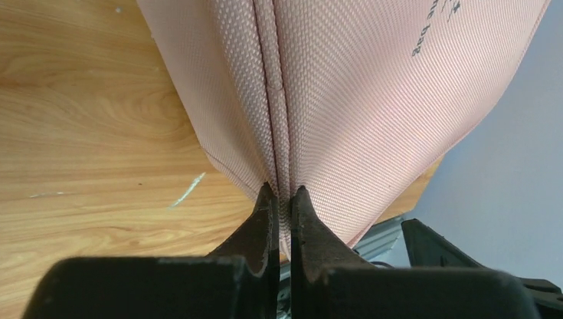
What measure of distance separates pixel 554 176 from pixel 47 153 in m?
0.67

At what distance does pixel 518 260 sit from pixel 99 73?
2.252ft

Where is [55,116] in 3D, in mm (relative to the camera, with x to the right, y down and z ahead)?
(-97, -18, 143)

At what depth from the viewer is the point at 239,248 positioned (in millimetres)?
82

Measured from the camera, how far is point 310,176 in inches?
5.53

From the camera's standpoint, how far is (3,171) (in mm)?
141

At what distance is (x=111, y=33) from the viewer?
14.1 centimetres

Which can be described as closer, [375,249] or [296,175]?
[296,175]

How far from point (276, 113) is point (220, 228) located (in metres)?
0.18

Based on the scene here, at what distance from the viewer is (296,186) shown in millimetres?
134

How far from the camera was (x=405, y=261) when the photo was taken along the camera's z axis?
711 mm

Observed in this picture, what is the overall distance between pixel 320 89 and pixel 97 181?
0.13 metres

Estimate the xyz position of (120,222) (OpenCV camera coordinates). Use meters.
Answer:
(-0.094, 0.037, 0.196)

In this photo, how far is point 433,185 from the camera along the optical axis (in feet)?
2.13

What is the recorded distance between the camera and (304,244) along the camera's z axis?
0.09 m

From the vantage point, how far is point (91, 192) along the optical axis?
0.17 m

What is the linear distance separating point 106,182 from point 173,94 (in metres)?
0.06

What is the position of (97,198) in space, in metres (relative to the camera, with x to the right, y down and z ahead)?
(-0.098, 0.021, 0.177)

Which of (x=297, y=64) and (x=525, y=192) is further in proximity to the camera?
(x=525, y=192)

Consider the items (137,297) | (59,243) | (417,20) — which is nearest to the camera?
(137,297)

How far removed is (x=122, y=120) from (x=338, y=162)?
4.22 inches

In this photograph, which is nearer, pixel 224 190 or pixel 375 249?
pixel 224 190

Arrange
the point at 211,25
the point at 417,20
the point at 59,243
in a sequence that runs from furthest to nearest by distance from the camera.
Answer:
the point at 59,243, the point at 417,20, the point at 211,25
